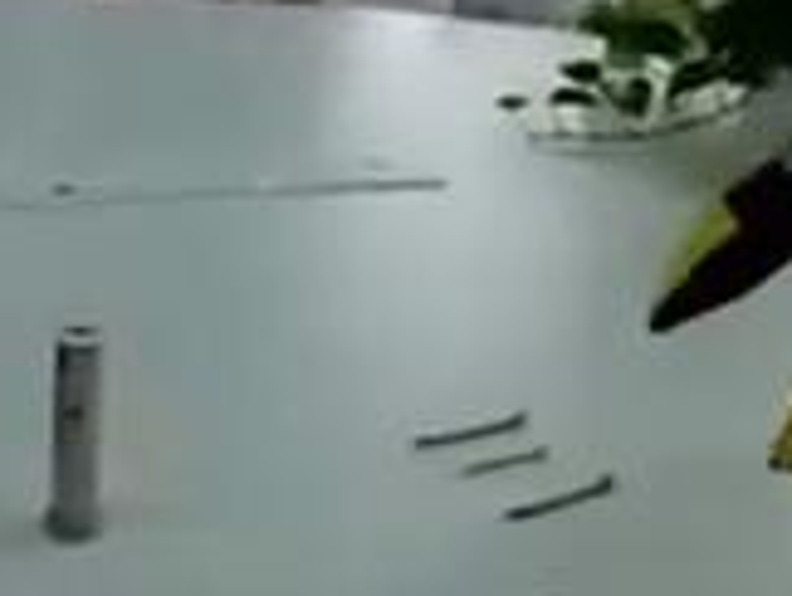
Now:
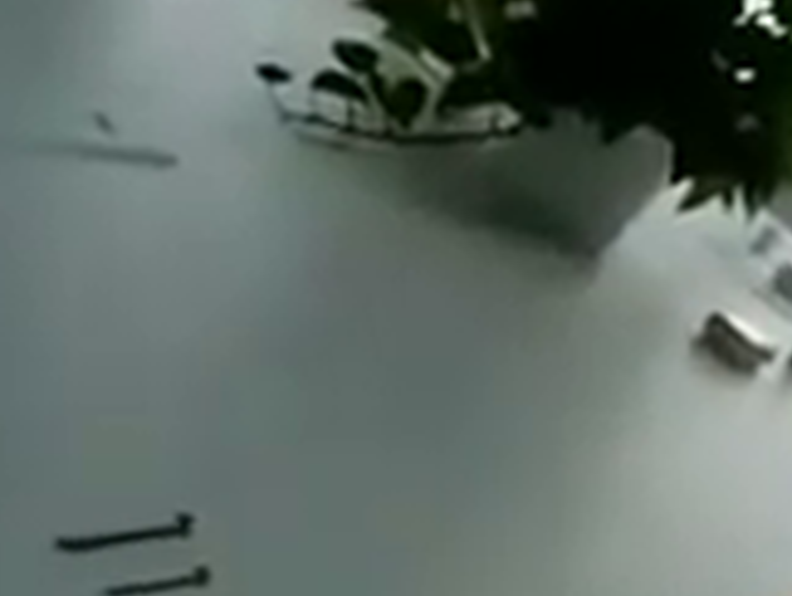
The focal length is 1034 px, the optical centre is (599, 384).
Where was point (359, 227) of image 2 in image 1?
[623, 205]
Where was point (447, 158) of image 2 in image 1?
[687, 140]
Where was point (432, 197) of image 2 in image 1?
[683, 171]
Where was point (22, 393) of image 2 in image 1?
[362, 349]
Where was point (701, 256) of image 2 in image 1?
out of view
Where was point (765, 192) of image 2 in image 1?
out of view
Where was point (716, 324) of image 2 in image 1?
out of view
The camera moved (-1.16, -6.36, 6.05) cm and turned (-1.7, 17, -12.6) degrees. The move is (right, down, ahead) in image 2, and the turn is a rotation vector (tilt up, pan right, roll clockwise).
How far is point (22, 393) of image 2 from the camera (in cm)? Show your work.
In image 1: (362, 349)
Lens distortion: too large to triangulate
Depth by eye ≈ 31.5 cm
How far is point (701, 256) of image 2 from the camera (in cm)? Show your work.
In image 1: out of view, so can't triangulate
Depth by eye ≈ 123.9 cm
